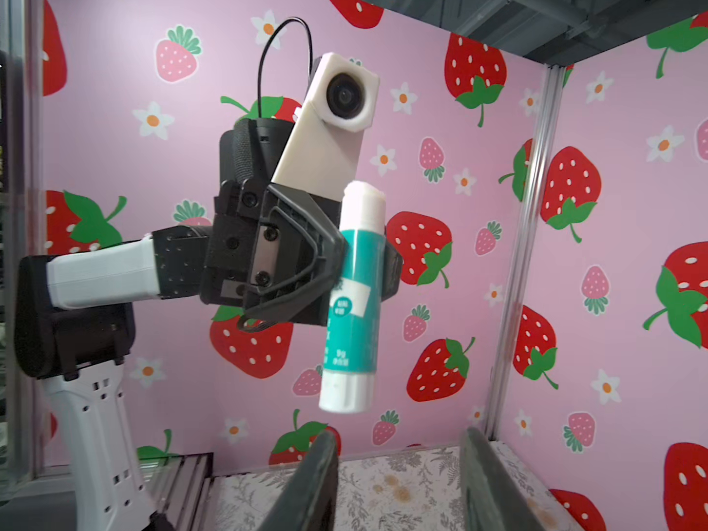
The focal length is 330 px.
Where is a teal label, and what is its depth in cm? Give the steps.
Position in the image: (355, 294)
Edge pixels: (330, 299), (380, 303)
Apparent size = √((380 − 330)² + (303 − 299)²) = 50 px
True size ≈ 2.2 cm
Distance = focal length × true size / apparent size = 330 × 2.2 / 50 = 14.5 cm
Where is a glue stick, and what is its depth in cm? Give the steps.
Position in the image: (349, 373)
Edge pixels: (330, 295), (380, 300)
Apparent size = √((380 − 330)² + (300 − 295)²) = 50 px
True size ≈ 2.2 cm
Distance = focal length × true size / apparent size = 330 × 2.2 / 50 = 14.5 cm
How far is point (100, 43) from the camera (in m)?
0.560
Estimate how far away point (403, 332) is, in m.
0.840
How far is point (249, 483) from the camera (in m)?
0.677
